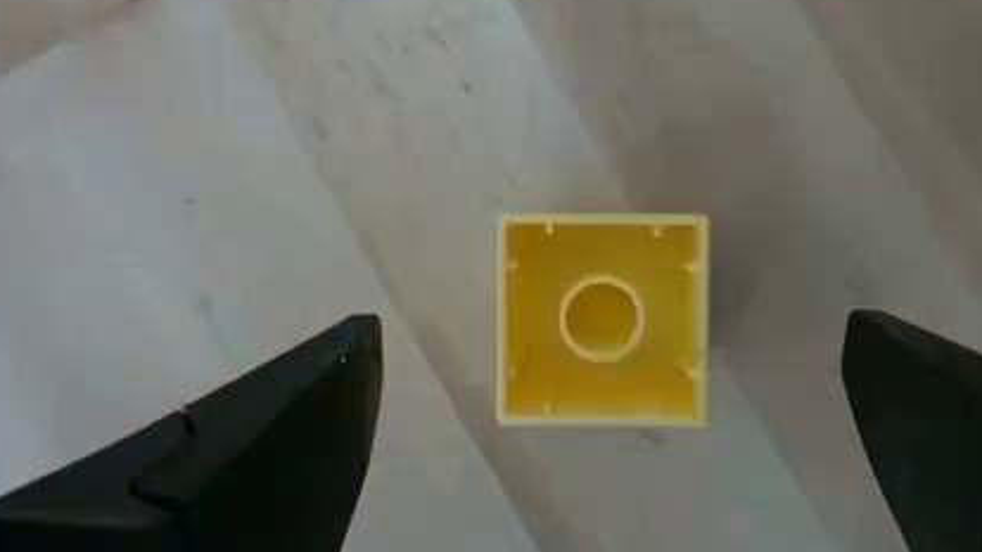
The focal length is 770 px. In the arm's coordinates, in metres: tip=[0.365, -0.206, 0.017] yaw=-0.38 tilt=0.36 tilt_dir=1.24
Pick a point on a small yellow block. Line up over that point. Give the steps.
Small yellow block: at (603, 318)
Where the gripper would land: (613, 332)
Error right in the image ~ -0.001 m
Error up in the image ~ 0.002 m
Image right, in the arm's axes = (cos(yaw), sin(yaw)) = (cos(-0.38), sin(-0.38)) = (0.929, -0.371)
Image up, in the arm's axes = (-sin(yaw), cos(yaw)) = (0.371, 0.929)
Move = error right * image right + error up * image up = -0.001 * (0.929, -0.371) + 0.002 * (0.371, 0.929) = (0.000, 0.002) m
Target = tip + move = (0.365, -0.206) + (0.000, 0.002) = (0.365, -0.204) m
Distance to move = sqrt(0.000**2 + 0.002**2) = 0.002 m
Lined up before the move (within 0.02 m)? 0.002 < 0.02, so yes
